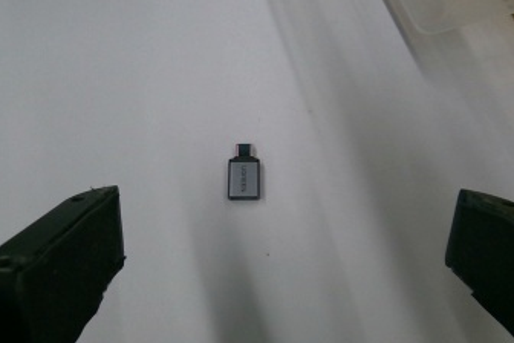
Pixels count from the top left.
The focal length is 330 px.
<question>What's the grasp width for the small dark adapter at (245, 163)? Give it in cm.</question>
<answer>1.4 cm</answer>
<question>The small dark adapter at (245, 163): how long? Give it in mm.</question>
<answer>26 mm</answer>
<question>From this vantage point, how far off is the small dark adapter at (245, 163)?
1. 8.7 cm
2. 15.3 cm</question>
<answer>2</answer>
